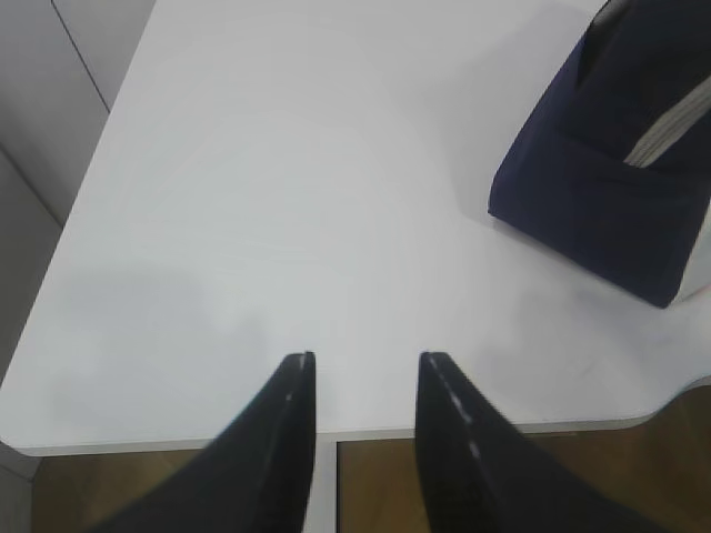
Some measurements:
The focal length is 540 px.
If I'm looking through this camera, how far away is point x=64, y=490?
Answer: 103.4 centimetres.
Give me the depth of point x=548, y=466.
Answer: 7.6 centimetres.
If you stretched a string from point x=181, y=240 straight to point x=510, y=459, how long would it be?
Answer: 37.8 centimetres.
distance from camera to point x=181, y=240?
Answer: 42.0 centimetres.
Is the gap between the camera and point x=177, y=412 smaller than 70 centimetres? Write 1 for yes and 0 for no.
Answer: 1
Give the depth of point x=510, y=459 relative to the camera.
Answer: 7.7 centimetres.
